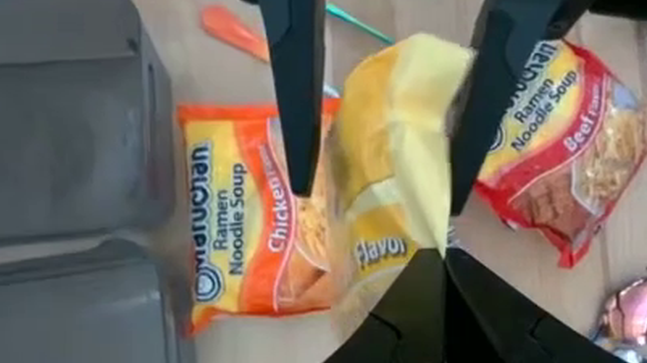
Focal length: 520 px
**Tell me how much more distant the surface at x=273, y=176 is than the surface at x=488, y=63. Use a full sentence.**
Compared with the surface at x=488, y=63, the surface at x=273, y=176 is farther from the lens by 20.4 cm.

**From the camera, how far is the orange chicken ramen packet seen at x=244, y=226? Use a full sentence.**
The orange chicken ramen packet seen at x=244, y=226 is at a depth of 32.2 cm.

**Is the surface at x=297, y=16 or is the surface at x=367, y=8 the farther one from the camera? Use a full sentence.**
From the camera's viewpoint, the farther of the surface at x=297, y=16 and the surface at x=367, y=8 is the surface at x=367, y=8.

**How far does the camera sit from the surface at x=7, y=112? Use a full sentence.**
Looking through the camera, the surface at x=7, y=112 is about 37.2 cm away.

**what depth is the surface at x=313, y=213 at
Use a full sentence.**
The distance between the lens and the surface at x=313, y=213 is 32.3 cm.

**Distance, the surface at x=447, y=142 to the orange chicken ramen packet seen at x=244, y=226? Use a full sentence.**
The orange chicken ramen packet seen at x=244, y=226 lies at a distance from the surface at x=447, y=142 of about 21.9 cm.

